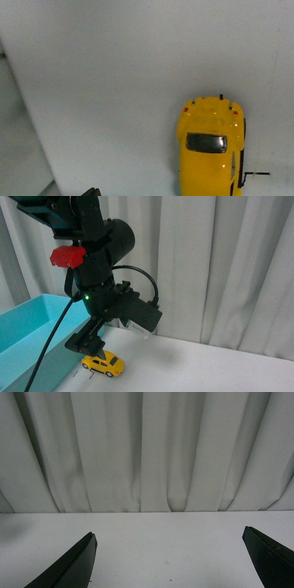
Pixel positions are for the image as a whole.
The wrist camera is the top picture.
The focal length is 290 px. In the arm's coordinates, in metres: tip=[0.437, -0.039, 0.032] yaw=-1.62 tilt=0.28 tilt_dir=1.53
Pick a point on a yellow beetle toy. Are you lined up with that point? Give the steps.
Yellow beetle toy: pixel (210, 161)
Spot straight below the gripper: (245, 83)
Offset right in the image ≈ -0.013 m
Offset up in the image ≈ -0.041 m
Image right, in the arm's axes = (cos(yaw), sin(yaw)) = (cos(-1.62), sin(-1.62)) = (-0.049, -0.999)
Image up, in the arm's axes = (-sin(yaw), cos(yaw)) = (0.999, -0.049)
Move = offset right · image right + offset up · image up = -0.013 · (-0.049, -0.999) + (-0.041) · (0.999, -0.049) = (-0.040, 0.015) m
Goal = tip + move = (0.437, -0.039) + (-0.040, 0.015) = (0.397, -0.024) m
Distance to move = √((-0.040)² + 0.015²) = 0.043 m
Lined up (within 0.02 m)? 0.043 ≥ 0.02, so no
